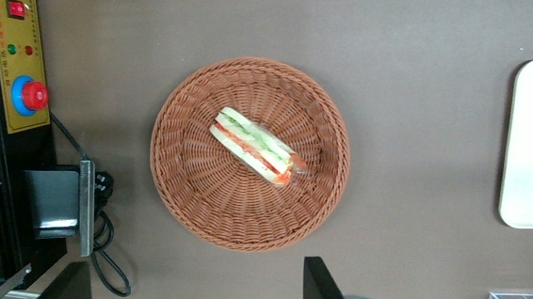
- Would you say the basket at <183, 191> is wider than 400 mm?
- no
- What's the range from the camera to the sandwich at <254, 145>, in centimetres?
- approximately 48.8 cm
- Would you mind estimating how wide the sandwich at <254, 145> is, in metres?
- approximately 0.054 m
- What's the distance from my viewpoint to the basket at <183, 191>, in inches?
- approximately 22.8 in
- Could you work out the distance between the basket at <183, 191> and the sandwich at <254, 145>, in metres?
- approximately 0.164 m
